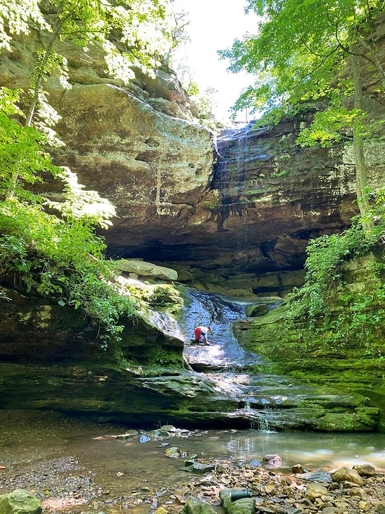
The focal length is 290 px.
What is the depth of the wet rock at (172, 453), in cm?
448.4
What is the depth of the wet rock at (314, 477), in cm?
352.7
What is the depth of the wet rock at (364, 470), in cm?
360.5
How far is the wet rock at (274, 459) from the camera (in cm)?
427.0
